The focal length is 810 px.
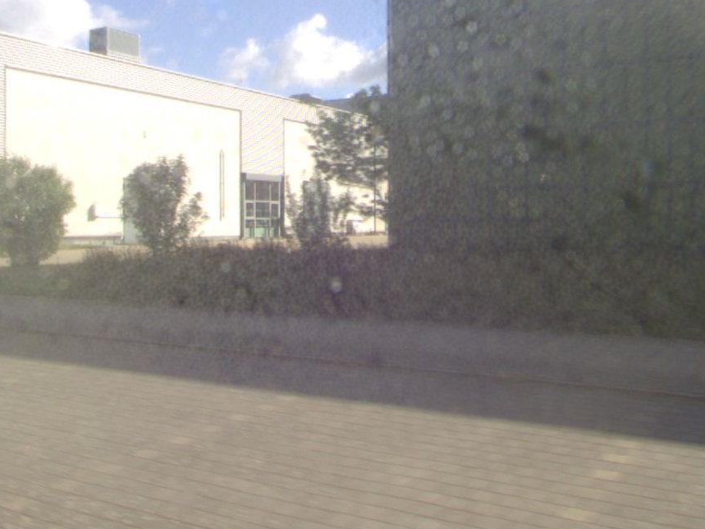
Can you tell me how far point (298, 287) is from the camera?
11.6m

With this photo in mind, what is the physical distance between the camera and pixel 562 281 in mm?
10328

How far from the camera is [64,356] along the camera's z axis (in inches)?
323

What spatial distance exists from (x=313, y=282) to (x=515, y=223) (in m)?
7.19

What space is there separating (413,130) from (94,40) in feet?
104

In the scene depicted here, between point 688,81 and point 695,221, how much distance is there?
2557mm

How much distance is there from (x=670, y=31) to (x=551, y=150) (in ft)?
10.2

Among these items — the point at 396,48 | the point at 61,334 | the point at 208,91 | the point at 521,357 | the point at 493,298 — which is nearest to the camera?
the point at 521,357

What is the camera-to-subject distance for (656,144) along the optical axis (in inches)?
505

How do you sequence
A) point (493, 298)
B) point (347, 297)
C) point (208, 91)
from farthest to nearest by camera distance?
1. point (208, 91)
2. point (347, 297)
3. point (493, 298)

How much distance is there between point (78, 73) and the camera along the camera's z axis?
35291 mm

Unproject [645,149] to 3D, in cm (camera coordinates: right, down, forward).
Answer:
(475, -183, 1335)

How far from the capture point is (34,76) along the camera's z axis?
33.3 metres

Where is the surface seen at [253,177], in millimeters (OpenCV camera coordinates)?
(-5912, -4972, 47140)

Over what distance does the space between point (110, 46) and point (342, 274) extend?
1238 inches

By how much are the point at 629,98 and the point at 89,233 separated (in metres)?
27.0

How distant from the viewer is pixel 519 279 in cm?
1018

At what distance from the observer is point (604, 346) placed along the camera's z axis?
8759 millimetres

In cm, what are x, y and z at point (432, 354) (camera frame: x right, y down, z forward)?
(79, 86, 819)

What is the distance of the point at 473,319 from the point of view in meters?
10.6

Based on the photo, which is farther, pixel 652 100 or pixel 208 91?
pixel 208 91

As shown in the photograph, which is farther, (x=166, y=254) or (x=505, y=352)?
(x=166, y=254)

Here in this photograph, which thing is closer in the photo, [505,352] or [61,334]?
[505,352]
